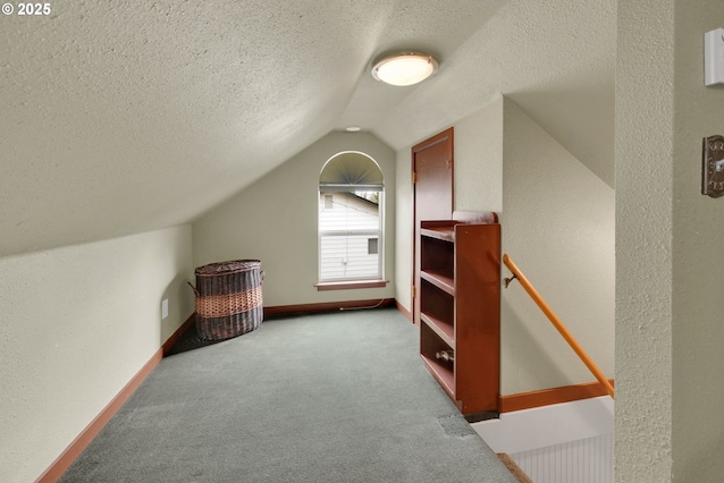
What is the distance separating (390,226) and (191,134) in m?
2.70

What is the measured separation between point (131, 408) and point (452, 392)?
1758 mm

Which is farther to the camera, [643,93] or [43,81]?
[643,93]

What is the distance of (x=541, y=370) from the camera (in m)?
1.86

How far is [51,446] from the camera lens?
50.1 inches

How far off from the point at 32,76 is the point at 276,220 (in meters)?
2.88

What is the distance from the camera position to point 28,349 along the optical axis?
1.18 m

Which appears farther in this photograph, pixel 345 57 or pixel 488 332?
pixel 488 332

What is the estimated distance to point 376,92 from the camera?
7.43ft

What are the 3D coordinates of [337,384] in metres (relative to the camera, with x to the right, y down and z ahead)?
(-0.15, 0.90, 2.03)

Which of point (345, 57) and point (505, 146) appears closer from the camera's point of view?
point (345, 57)

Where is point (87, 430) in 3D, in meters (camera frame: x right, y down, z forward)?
(-1.26, 0.87, 1.48)

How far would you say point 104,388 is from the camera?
1639 mm

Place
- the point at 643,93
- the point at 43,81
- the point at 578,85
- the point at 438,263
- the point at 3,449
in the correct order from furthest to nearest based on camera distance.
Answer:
the point at 438,263 > the point at 578,85 > the point at 3,449 > the point at 643,93 > the point at 43,81

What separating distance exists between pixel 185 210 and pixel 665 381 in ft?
8.09

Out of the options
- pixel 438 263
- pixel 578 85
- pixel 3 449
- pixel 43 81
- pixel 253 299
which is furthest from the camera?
pixel 253 299

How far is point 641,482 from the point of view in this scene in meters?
0.69

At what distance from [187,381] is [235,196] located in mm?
1810

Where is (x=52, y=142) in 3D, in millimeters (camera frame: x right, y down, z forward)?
(-668, -214, 701)

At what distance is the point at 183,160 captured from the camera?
4.26 feet

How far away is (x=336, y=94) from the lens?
1.96 metres

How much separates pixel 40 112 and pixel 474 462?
5.94ft

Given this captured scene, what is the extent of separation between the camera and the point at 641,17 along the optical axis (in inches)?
26.1
